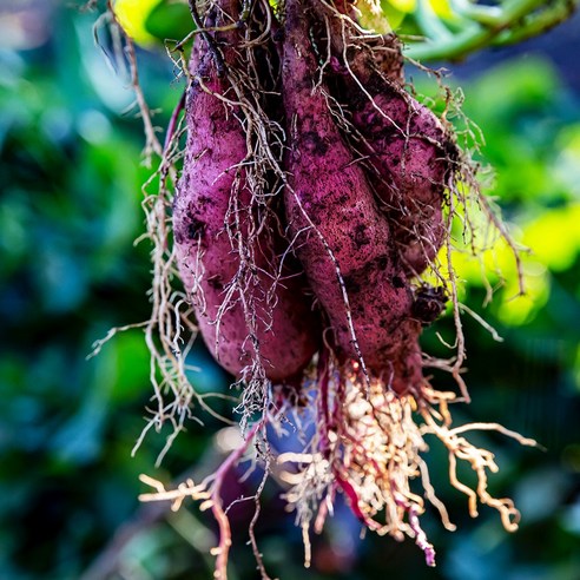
real length of the purple sweet potato at 223,232: 5.9 inches.
